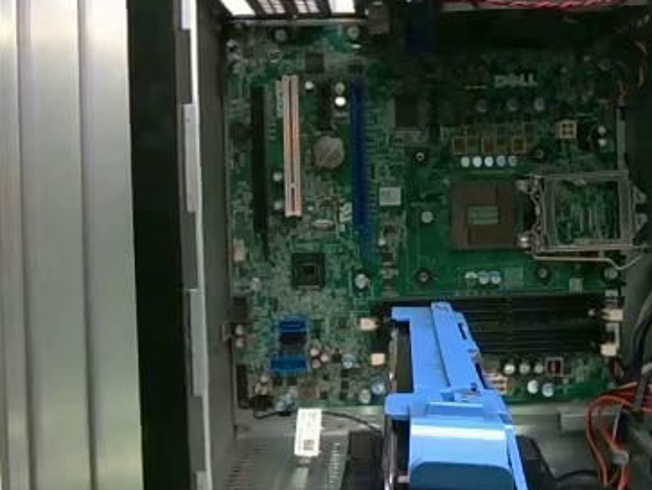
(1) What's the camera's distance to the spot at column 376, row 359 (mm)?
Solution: That's 426 millimetres.
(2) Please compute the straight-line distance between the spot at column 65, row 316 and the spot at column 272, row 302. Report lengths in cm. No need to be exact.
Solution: It's about 14 centimetres.
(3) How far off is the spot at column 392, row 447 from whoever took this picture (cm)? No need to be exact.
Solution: The depth is 13 centimetres.
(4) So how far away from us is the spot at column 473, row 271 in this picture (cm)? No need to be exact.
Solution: 44 centimetres, roughly.
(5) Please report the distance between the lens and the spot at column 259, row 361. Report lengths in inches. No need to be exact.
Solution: 18 inches.
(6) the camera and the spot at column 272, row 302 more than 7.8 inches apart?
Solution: yes
